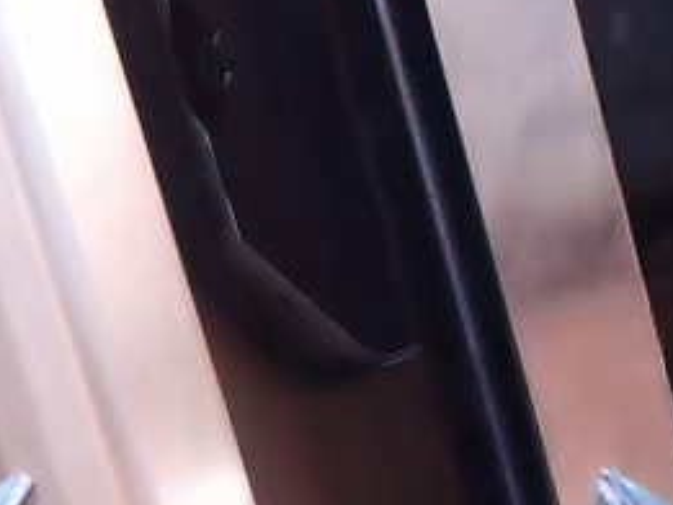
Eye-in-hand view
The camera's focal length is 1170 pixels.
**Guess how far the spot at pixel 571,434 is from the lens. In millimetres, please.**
185 millimetres.

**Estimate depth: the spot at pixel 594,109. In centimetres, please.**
16.8 centimetres.

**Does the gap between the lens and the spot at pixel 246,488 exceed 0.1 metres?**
Yes.

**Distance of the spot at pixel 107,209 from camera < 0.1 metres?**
No.

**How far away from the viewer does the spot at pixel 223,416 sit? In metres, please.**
0.201 metres.

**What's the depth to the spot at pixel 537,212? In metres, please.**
0.178 metres.

